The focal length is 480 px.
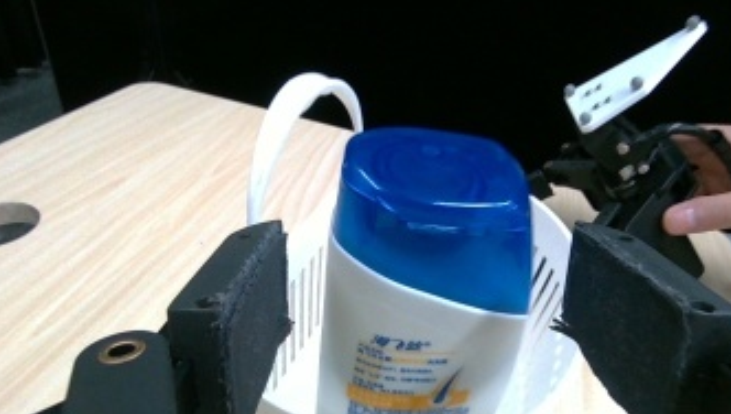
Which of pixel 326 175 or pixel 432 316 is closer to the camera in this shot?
pixel 432 316

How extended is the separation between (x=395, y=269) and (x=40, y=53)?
2.415 m

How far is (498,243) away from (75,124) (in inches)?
17.62

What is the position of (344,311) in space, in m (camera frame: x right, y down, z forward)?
(-0.005, 0.026, 0.120)

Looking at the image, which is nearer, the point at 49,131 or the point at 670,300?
the point at 670,300

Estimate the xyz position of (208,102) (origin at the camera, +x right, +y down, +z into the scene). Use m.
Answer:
(-0.160, -0.106, 0.499)

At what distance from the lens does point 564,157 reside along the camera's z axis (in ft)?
1.232

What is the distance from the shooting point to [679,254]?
0.302m

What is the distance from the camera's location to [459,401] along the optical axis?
0.135 meters

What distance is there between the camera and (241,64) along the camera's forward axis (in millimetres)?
1299

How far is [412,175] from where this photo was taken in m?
0.107

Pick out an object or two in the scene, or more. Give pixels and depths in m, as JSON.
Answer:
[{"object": "blue-capped bottle", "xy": [426, 289], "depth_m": 0.107}]

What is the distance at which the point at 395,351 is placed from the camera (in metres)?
0.119

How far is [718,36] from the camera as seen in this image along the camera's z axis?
77.6cm

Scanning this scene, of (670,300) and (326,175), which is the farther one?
(326,175)

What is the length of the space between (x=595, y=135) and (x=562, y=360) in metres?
0.163

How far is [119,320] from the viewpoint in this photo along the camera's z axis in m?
0.267

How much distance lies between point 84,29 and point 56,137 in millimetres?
1101
